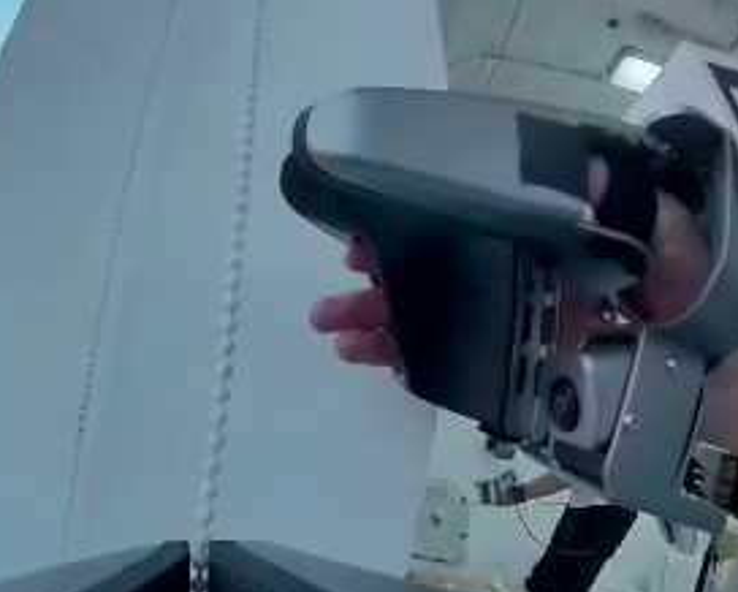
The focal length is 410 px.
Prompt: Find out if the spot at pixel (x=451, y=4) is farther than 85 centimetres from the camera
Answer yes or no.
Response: yes

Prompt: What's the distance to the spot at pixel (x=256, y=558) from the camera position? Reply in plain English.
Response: Approximately 8.0 centimetres.

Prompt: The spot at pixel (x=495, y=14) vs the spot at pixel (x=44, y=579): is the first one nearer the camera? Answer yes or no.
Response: no

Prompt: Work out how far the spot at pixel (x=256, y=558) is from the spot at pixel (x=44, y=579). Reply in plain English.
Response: ~4.8 centimetres

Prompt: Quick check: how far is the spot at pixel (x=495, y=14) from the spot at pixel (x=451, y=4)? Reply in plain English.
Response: Roughly 20.0 centimetres.

